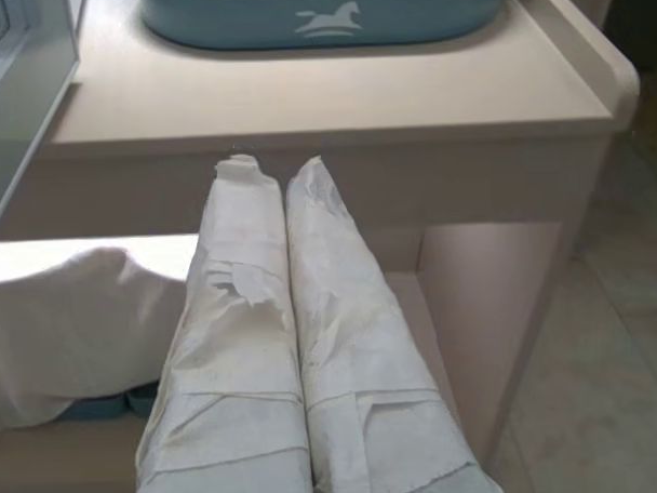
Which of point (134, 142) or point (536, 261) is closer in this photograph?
point (134, 142)

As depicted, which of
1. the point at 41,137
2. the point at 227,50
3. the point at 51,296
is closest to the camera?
the point at 41,137

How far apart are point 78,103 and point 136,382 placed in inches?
16.54

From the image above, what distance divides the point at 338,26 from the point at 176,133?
0.187m

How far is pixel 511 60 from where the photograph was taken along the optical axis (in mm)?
612

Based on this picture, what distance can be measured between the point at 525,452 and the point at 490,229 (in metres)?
0.732

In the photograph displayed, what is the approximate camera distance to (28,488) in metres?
0.833

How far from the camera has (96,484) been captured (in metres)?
0.840

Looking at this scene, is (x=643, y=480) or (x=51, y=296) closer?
(x=51, y=296)

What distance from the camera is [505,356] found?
77.1 centimetres

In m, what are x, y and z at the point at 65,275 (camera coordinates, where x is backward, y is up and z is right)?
(-0.760, -0.033, -0.298)

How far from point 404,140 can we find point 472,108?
59 millimetres

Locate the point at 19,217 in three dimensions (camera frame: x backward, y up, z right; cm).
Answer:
(-54.2, 2.3, -25.2)

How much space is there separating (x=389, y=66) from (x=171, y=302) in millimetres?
343

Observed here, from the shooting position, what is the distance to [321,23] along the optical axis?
0.608 meters

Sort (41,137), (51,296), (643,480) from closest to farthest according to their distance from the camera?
1. (41,137)
2. (51,296)
3. (643,480)

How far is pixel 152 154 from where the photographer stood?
0.517 m

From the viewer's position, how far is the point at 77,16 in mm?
608

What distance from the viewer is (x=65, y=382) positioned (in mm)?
828

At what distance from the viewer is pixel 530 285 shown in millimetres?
704

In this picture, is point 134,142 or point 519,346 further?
point 519,346

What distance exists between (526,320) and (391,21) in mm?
314

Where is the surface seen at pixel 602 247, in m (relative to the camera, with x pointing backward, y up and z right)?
(-1.806, -0.001, 0.649)
